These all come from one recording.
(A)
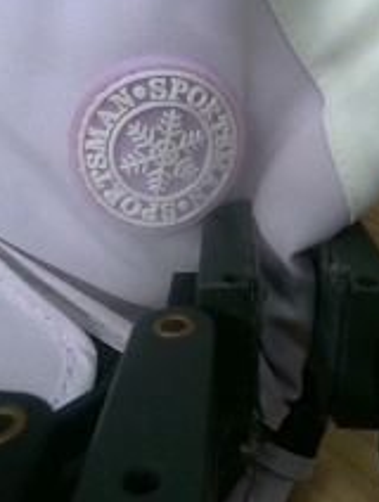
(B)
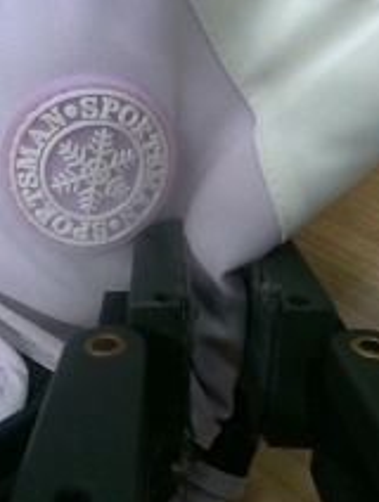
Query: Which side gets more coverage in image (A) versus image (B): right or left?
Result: Left
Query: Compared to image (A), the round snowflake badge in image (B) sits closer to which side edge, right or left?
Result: Left
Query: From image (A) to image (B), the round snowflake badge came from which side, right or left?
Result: Right
